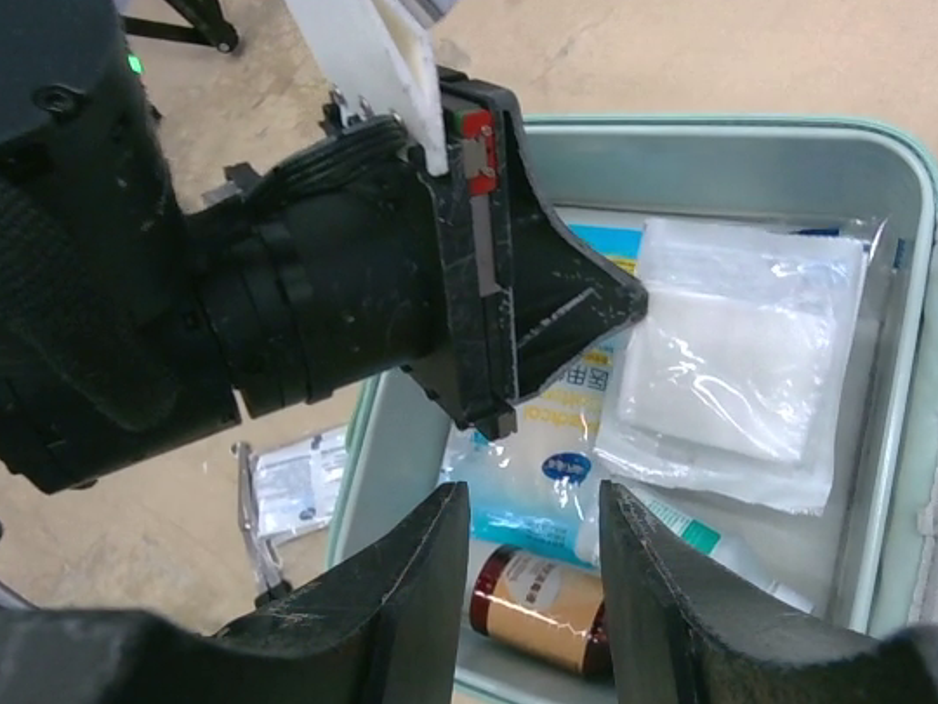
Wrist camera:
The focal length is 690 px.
Q: How far forward is the blue label located at (570, 466), measured from the fingertips along where the gripper points?
A: around 11.8 cm
Q: My fingers vs the blue label located at (570, 466): how far apart, left to right?
A: 1.8 cm to the right
